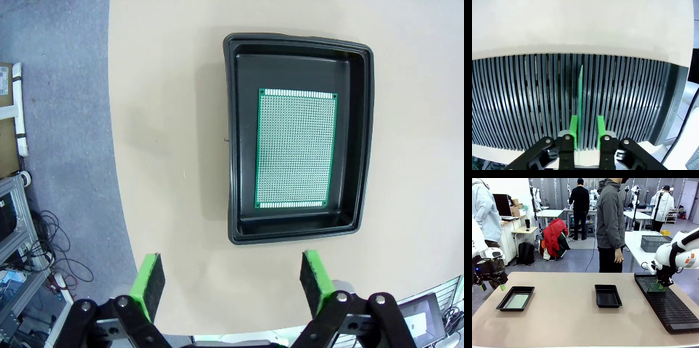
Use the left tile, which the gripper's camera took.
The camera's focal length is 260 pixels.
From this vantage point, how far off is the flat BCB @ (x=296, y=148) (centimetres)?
25.2

